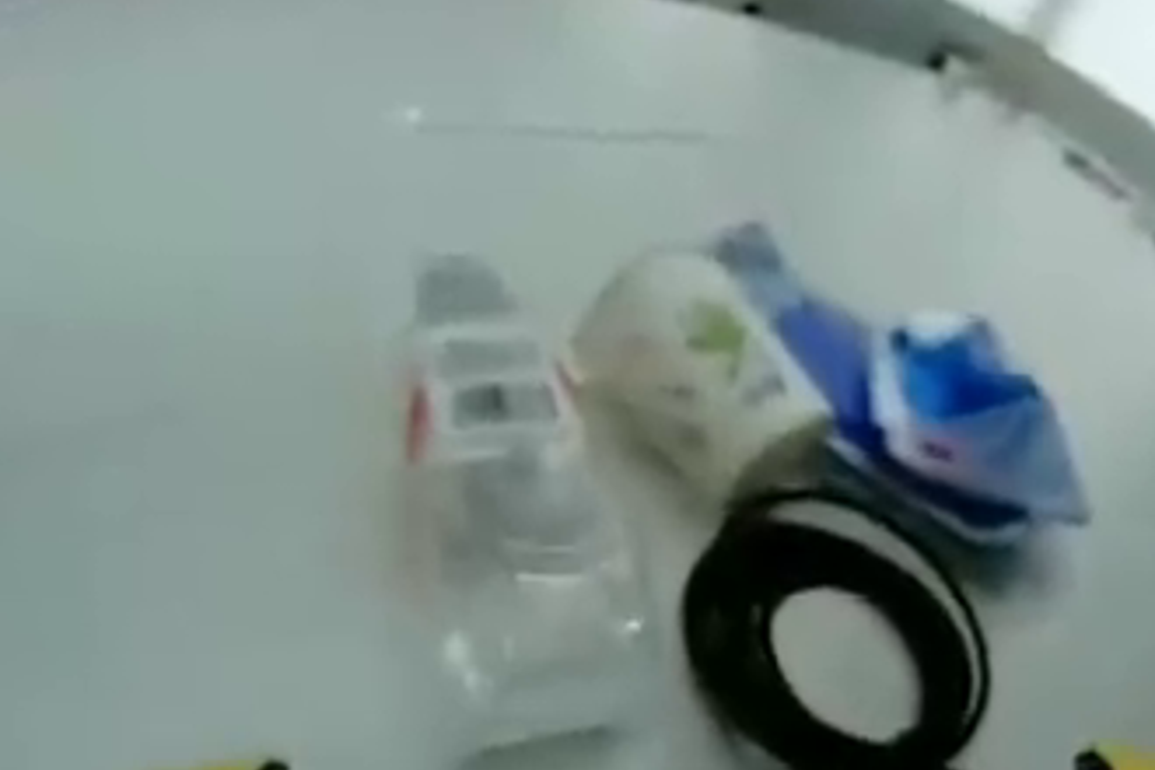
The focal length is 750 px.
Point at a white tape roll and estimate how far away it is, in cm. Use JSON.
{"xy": [670, 344], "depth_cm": 25.1}
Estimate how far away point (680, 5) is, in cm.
104.2
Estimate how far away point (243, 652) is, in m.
0.177
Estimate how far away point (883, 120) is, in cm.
85.3
